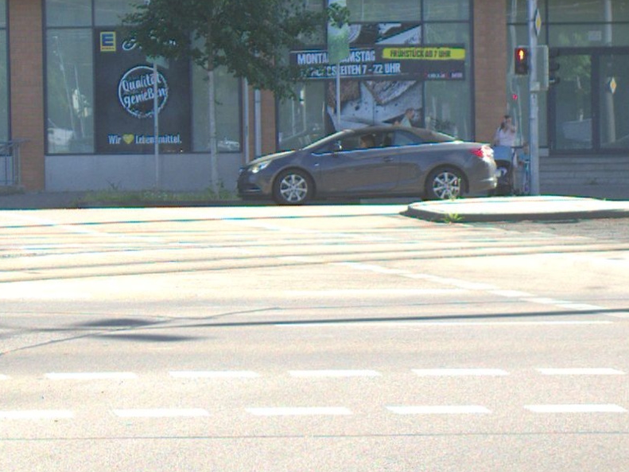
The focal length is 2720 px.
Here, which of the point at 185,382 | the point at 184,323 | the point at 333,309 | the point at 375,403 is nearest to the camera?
the point at 375,403

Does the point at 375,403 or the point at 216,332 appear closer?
the point at 375,403

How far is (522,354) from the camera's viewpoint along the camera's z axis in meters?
16.6

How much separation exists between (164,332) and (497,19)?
45.6 metres

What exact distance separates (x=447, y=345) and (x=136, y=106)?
152 ft

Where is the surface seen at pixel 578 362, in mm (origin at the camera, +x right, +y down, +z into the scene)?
(1548, 734, 16155)

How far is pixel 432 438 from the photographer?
41.5 ft

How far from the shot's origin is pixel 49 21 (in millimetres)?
62815

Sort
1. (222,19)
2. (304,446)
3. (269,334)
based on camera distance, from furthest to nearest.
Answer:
(222,19) > (269,334) > (304,446)

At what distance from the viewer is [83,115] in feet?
207

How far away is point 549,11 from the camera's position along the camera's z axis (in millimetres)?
65208

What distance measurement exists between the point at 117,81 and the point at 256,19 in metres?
9.81

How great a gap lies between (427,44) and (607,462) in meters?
51.3

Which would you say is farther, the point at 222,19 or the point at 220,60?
the point at 220,60

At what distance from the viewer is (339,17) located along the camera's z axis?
54703 mm

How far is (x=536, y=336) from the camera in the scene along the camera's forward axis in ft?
58.1

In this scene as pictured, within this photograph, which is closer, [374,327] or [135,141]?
[374,327]

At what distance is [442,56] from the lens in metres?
63.1

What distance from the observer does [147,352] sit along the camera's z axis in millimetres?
16369

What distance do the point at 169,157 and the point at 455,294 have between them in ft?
138

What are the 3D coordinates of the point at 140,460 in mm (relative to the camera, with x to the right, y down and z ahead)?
(-754, 966, 11821)

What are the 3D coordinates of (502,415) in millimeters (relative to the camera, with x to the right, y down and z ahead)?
(930, 876, 13584)

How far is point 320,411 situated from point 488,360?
269 centimetres
